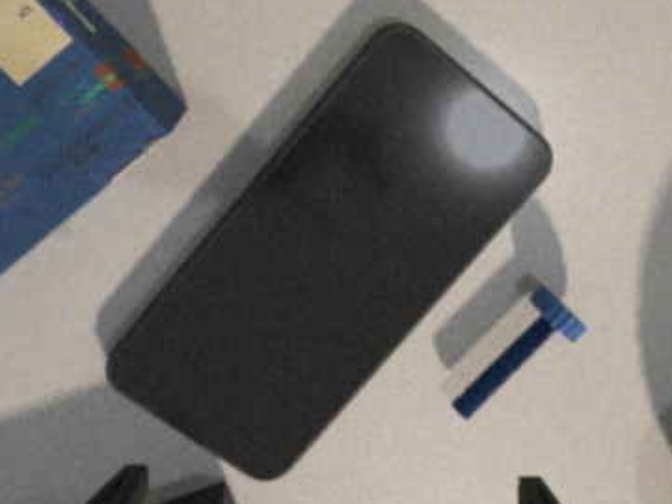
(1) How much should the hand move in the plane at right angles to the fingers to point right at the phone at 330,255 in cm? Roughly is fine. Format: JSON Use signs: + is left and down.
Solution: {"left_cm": 1, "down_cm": -1}
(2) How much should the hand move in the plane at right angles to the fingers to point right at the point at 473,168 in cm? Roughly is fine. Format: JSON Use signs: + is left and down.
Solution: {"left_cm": -4, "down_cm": -4}
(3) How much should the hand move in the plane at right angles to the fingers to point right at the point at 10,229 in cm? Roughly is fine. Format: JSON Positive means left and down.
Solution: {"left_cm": 8, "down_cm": -3}
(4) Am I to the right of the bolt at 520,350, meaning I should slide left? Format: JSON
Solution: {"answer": false}
